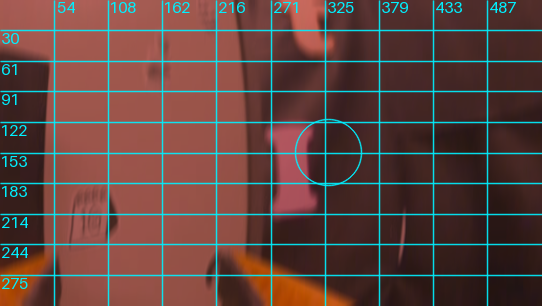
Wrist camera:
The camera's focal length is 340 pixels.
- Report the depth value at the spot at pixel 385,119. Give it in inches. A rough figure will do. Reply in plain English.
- Approximately 46 inches.
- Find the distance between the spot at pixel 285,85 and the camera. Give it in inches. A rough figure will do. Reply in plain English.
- It's roughly 43 inches from the lens.
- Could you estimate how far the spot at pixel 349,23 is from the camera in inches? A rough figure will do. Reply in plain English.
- 46 inches.
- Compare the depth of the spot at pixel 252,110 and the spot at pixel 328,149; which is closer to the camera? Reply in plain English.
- Closer: the spot at pixel 252,110
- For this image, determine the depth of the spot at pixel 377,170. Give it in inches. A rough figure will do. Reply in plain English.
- 45 inches from the camera.
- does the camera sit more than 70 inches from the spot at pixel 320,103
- Nope.
